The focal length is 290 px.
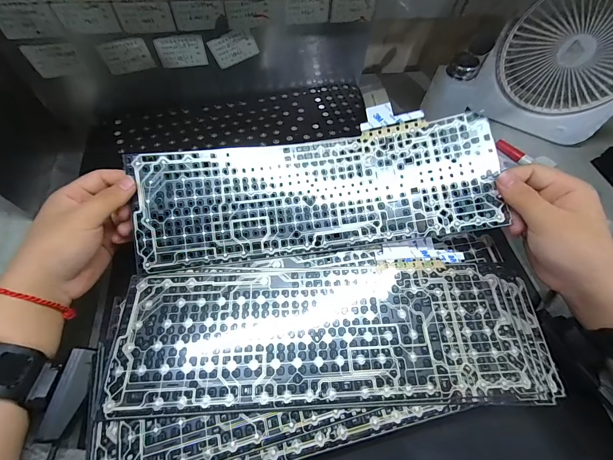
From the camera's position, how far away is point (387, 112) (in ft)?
1.047

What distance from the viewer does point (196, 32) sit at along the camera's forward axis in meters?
0.373

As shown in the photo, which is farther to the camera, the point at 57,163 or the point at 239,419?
the point at 57,163

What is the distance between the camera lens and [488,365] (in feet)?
0.849

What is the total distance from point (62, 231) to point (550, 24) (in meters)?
0.606

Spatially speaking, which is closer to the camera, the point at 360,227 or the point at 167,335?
the point at 167,335

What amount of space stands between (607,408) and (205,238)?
0.424 m

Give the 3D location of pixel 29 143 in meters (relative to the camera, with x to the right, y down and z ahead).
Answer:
(-0.385, -0.120, 0.401)

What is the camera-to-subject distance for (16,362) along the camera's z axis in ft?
0.719

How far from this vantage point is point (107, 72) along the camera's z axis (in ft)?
1.319

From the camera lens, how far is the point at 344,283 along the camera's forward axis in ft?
0.948

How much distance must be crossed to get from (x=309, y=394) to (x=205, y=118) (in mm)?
389

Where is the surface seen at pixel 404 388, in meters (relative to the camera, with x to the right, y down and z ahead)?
(0.084, 0.137, 0.249)

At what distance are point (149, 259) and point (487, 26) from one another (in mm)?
691

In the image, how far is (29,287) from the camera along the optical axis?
23.5 centimetres

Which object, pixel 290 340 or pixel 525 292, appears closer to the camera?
pixel 290 340

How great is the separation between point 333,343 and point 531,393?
17.4 cm

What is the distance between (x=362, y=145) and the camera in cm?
31.5

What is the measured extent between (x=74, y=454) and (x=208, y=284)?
0.170m

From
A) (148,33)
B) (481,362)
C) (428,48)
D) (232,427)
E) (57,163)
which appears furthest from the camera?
(428,48)

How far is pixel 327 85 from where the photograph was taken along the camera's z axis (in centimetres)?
48.1

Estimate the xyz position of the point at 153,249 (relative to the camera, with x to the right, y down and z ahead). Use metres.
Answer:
(-0.153, 0.020, 0.290)

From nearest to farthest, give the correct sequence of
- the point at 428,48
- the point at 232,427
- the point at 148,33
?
the point at 232,427
the point at 148,33
the point at 428,48
